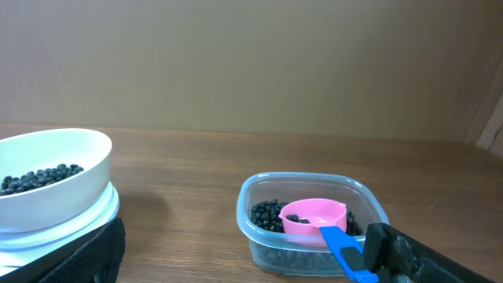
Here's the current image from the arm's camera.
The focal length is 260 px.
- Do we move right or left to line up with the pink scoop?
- Looks like right.
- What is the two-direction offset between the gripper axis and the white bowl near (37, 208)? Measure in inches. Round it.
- You'd move 8 in left and 4 in down.
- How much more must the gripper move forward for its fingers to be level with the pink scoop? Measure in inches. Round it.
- Estimated 7 in.
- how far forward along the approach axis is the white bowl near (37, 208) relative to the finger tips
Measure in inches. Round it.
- Roughly 5 in.
